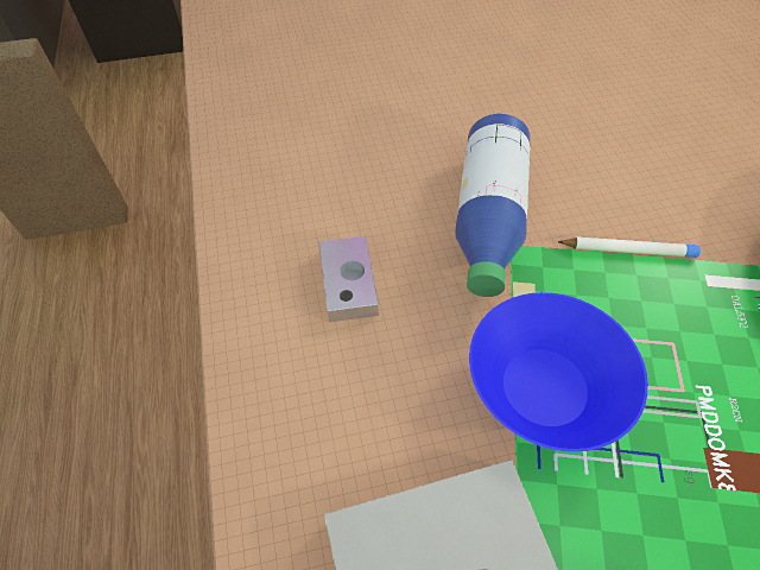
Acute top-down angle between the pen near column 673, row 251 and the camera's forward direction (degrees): 85
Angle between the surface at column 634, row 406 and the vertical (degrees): 39
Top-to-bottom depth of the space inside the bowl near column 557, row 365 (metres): 0.036
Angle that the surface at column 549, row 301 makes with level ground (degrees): 51
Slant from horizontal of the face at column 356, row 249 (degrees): 0
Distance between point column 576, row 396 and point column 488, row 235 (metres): 0.139
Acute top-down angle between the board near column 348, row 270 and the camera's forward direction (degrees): 9
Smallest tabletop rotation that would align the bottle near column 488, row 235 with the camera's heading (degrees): 10
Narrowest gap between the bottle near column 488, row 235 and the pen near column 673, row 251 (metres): 0.037
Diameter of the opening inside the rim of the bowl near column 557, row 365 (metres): 0.120
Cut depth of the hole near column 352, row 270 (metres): 0.012
